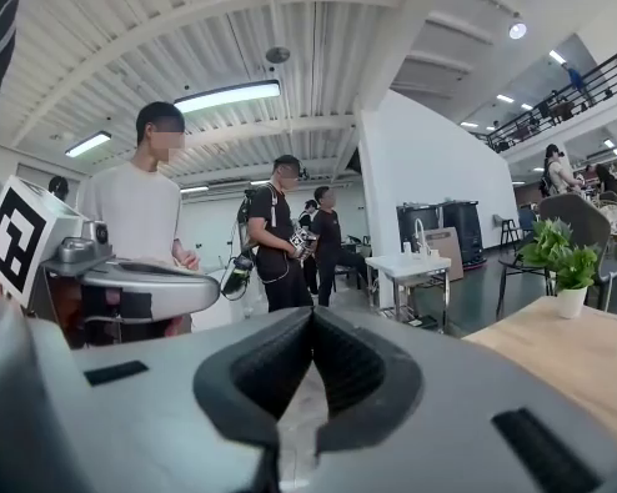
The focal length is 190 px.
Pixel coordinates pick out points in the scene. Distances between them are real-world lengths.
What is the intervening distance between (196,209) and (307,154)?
143.31 inches

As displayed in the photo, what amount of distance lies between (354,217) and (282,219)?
4.29 meters

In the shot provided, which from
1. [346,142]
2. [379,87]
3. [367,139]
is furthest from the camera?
[346,142]

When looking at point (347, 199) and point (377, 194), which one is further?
point (347, 199)

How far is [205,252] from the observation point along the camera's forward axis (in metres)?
5.12

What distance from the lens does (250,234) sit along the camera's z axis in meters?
1.25

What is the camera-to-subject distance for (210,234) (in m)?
5.07

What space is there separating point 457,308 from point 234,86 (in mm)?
2931

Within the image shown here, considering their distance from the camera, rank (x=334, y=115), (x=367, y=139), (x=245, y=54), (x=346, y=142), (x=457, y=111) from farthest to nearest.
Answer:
1. (x=457, y=111)
2. (x=346, y=142)
3. (x=334, y=115)
4. (x=367, y=139)
5. (x=245, y=54)

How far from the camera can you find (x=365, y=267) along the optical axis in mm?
2332

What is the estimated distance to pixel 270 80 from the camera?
4.402ft

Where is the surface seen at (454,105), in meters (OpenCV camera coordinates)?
(5.456, -5.014, 4.683)

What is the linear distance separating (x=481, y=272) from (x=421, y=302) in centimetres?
135.5

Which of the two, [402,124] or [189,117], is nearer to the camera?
[189,117]

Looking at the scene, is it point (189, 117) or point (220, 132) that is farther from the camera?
point (220, 132)

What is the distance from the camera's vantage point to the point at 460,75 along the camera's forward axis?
377.1cm

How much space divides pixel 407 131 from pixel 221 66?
2.98m

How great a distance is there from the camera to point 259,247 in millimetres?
1306

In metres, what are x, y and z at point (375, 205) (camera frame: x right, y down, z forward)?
(0.797, -0.478, 2.125)

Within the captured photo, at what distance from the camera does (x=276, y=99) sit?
6.486 feet

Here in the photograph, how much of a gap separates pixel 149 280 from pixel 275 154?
4.09 meters

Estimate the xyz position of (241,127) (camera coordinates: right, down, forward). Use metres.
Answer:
(-1.029, -1.762, 2.408)

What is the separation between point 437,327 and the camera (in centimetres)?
124.8
